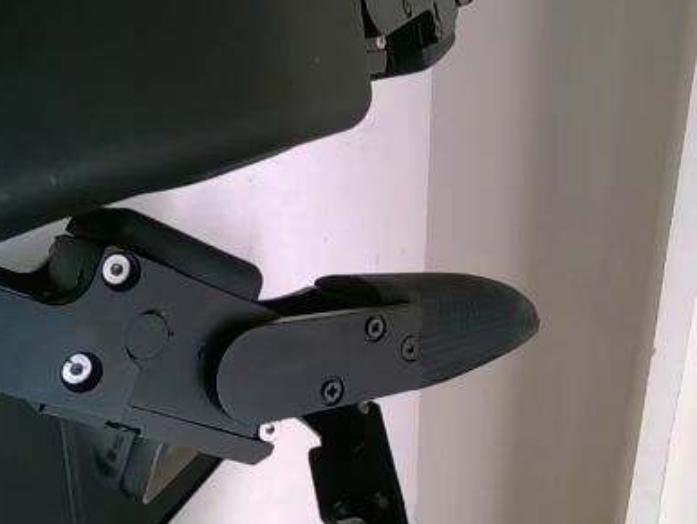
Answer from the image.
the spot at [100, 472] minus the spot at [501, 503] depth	-0.44 m
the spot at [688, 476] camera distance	0.58 m
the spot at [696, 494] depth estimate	0.58 m
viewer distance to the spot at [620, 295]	0.54 m
